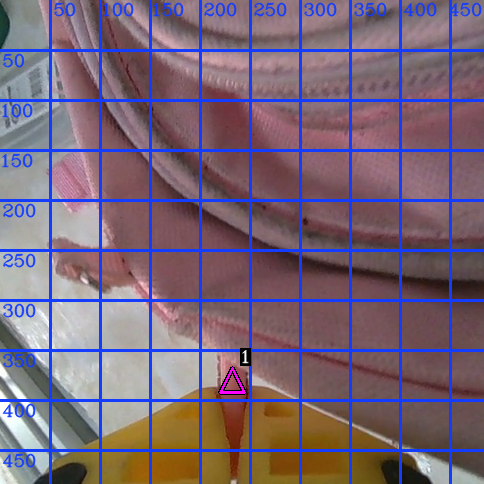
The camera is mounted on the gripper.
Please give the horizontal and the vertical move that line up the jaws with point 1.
0.1 centimeters to the right, then 1.3 centimeters up
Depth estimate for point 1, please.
8.4 centimeters
